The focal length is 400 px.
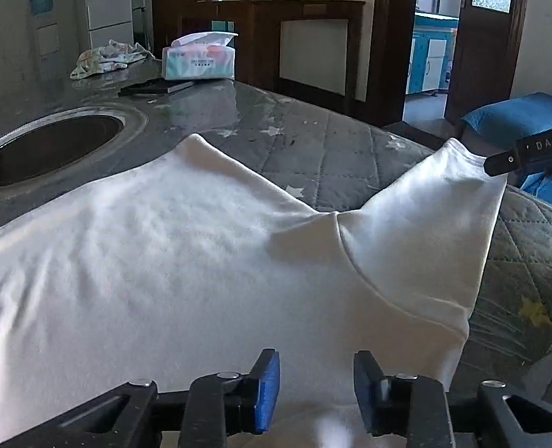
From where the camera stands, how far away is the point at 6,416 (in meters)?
0.147

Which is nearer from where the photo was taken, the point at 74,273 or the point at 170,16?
the point at 74,273

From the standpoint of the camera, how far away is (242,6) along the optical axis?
166.5cm

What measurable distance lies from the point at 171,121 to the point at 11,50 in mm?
4100

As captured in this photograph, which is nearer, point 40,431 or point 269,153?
point 40,431

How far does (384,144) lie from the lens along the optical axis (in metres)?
0.415

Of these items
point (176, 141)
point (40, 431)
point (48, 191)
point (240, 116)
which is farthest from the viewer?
point (240, 116)

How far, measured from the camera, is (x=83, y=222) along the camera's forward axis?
288 mm

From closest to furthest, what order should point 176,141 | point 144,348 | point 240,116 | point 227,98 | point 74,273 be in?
point 144,348, point 74,273, point 176,141, point 240,116, point 227,98

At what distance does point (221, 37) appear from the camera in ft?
2.138

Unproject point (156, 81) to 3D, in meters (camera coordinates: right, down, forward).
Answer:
(-0.220, -0.261, 0.675)

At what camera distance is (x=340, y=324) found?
201 millimetres

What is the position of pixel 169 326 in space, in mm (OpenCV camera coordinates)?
(-57, 53, 202)

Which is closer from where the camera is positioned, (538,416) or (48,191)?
(538,416)

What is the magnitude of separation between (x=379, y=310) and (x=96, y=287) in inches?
6.65

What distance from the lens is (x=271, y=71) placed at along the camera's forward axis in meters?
2.779

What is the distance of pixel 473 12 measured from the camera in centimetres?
197.5

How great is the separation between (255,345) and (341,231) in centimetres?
9.8

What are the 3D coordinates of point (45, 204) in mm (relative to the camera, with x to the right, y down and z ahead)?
(-205, -22, 313)

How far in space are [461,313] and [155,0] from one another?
4681 millimetres

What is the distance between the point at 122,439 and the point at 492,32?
2482 millimetres

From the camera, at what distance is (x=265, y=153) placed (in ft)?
1.282

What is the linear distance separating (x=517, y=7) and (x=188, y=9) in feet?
5.505
